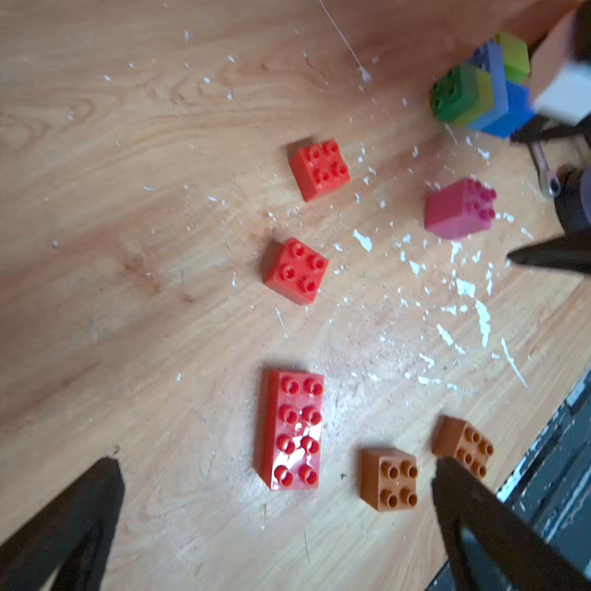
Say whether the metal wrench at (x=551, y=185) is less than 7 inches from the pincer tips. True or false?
false
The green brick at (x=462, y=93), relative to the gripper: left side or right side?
right
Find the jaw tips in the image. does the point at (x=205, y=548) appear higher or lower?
lower
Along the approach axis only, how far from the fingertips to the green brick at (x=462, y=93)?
0.254 metres
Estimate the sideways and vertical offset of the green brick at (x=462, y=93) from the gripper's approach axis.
right by 0.158 metres / up by 0.099 metres
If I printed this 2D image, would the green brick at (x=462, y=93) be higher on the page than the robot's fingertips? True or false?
true
